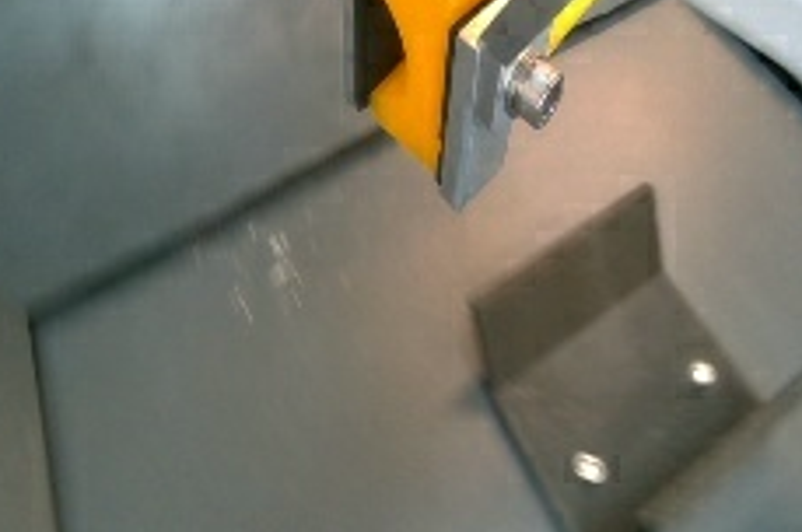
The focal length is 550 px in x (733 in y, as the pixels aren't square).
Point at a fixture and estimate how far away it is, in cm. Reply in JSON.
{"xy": [604, 362], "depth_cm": 28.6}
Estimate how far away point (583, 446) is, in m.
0.267
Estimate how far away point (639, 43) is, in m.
0.406
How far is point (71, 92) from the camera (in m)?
0.291
